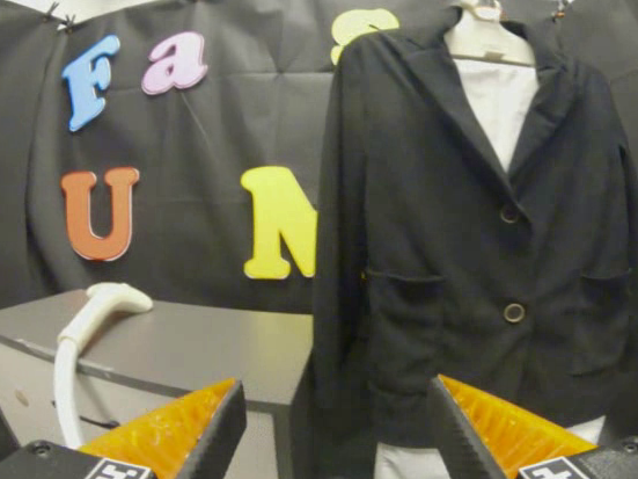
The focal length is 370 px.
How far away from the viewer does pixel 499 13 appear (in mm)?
401

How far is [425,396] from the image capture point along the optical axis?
0.39 meters

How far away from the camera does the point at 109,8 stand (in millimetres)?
854

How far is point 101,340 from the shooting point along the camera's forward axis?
0.43m

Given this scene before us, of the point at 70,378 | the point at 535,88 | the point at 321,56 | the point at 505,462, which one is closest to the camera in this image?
the point at 505,462

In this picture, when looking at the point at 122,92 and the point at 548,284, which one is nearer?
the point at 548,284

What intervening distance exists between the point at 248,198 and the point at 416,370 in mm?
644

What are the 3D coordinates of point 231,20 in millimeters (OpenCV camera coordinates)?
(-258, -698, 848)

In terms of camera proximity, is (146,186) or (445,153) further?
(146,186)

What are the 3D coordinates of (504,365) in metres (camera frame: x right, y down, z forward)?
(0.215, 0.171, 0.376)

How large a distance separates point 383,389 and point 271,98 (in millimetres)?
785

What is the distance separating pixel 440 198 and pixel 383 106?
140mm

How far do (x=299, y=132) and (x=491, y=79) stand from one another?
54.8 centimetres

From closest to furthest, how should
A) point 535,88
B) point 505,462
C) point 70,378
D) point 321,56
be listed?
point 505,462, point 70,378, point 535,88, point 321,56

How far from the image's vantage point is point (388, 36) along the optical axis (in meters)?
0.42

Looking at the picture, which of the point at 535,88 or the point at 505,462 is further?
the point at 535,88

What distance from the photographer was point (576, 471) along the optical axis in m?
0.06

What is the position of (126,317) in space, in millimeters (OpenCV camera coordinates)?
(-322, 147, 550)

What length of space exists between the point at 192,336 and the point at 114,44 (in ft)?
3.26

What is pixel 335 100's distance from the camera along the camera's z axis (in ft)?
1.47

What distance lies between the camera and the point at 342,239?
44.6cm

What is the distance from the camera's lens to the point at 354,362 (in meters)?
0.45

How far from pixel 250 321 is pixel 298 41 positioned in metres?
0.79
